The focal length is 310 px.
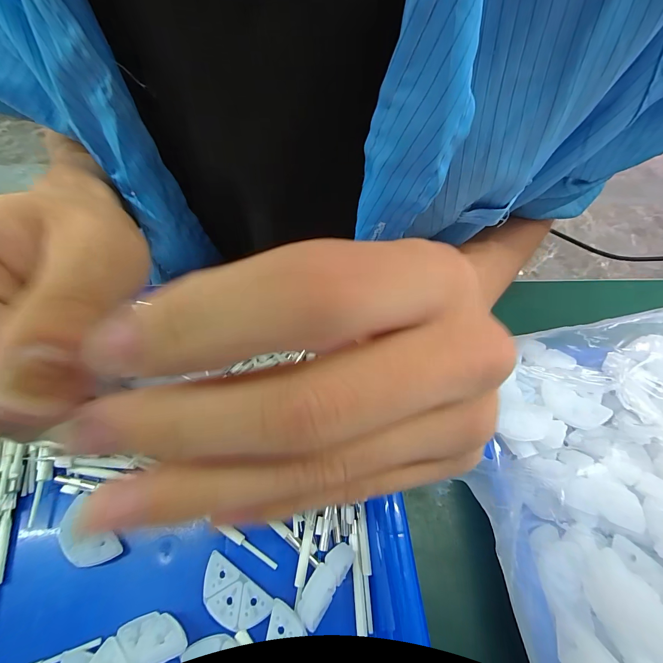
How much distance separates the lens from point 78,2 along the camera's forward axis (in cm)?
12.3

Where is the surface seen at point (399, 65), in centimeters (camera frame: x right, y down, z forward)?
(2.4, -9.4, 11.1)

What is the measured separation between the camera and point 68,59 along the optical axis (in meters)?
0.133

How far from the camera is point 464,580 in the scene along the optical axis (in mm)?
187

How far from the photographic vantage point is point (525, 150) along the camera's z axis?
5.68 inches

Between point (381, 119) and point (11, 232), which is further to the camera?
point (381, 119)

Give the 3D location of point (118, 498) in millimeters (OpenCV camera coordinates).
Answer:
(-48, 38, 71)

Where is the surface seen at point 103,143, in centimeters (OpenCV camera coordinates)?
(-12.0, -9.9, 16.5)

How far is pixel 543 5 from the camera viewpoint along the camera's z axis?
111 mm

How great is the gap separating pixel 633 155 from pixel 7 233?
0.955ft

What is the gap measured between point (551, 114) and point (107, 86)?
0.195m

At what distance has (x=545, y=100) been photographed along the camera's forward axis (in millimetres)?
130

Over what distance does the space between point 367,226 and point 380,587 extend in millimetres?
186

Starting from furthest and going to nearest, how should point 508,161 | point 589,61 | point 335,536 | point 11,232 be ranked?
point 335,536 > point 508,161 > point 589,61 > point 11,232

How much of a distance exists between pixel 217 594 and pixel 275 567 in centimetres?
2.9

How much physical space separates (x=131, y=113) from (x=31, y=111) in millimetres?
107

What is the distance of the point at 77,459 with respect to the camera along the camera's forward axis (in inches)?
7.07

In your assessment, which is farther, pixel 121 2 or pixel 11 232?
pixel 121 2

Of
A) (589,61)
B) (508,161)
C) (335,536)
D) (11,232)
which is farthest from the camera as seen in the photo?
(335,536)

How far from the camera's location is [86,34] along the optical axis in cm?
12.7

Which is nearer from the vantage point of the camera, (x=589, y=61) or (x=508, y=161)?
(x=589, y=61)

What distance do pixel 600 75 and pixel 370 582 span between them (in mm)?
247

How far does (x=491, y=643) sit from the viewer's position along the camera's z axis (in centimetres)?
16.5
